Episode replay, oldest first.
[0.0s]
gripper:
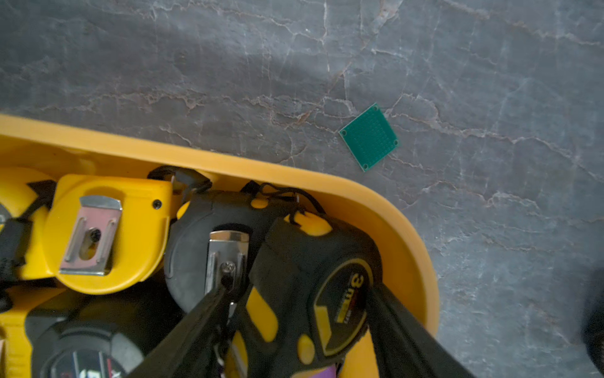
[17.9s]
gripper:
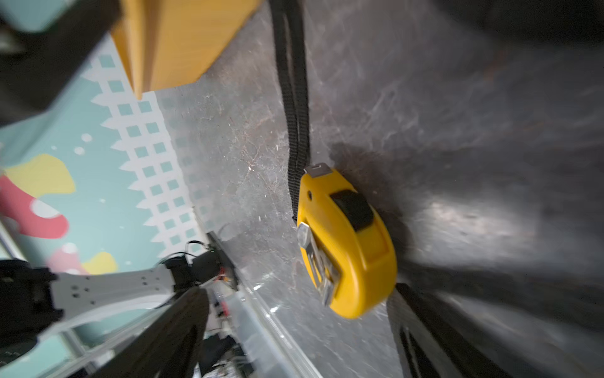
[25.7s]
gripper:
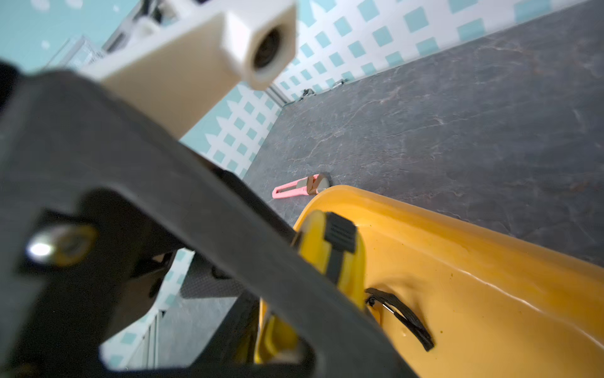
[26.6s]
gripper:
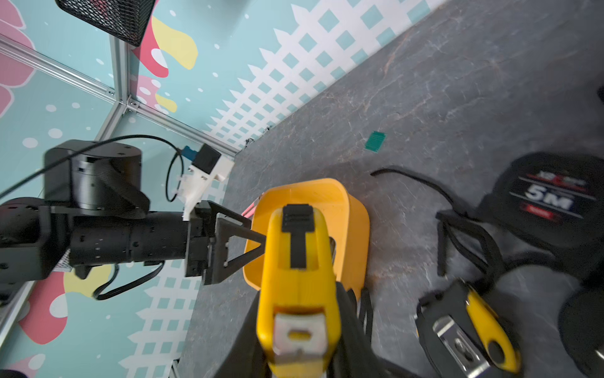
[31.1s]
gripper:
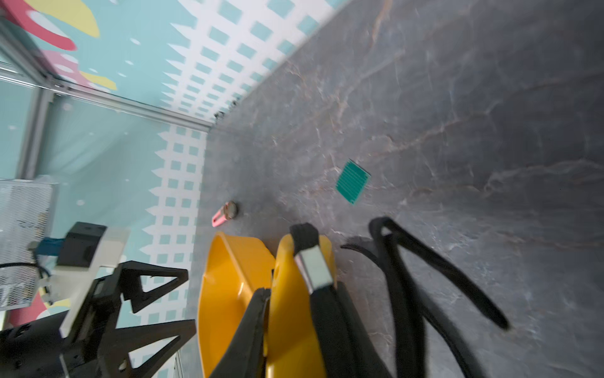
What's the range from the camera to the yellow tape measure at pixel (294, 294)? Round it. 7 centimetres
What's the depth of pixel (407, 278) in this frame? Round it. 15 centimetres
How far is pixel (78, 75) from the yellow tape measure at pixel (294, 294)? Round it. 80 centimetres
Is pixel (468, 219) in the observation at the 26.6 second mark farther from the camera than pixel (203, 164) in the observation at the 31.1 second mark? no
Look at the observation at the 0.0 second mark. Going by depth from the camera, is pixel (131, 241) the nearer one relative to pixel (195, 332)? no
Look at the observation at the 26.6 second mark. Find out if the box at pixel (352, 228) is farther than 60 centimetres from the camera no
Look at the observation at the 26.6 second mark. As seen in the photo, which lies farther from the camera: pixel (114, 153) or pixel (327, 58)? pixel (327, 58)
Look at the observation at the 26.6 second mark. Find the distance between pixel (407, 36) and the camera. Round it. 35 centimetres
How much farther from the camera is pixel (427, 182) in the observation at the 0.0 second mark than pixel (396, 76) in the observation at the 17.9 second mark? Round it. 7 centimetres
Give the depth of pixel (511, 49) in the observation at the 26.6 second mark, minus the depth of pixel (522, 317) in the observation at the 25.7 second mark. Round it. 9 centimetres
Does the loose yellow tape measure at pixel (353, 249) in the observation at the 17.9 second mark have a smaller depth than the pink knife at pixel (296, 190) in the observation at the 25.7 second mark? yes
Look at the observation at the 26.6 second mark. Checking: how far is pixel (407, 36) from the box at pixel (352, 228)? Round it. 32 centimetres
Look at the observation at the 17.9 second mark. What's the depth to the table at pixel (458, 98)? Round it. 6 centimetres
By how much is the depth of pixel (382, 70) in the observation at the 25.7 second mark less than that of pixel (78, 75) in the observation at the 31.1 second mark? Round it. 11 centimetres
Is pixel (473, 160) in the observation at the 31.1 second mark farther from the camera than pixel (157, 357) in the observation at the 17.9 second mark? yes
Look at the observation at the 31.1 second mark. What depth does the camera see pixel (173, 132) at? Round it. 77 centimetres
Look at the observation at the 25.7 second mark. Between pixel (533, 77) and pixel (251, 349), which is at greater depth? pixel (533, 77)
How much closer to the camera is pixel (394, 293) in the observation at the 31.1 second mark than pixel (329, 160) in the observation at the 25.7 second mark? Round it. 24 centimetres
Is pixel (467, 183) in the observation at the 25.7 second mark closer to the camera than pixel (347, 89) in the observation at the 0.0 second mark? no
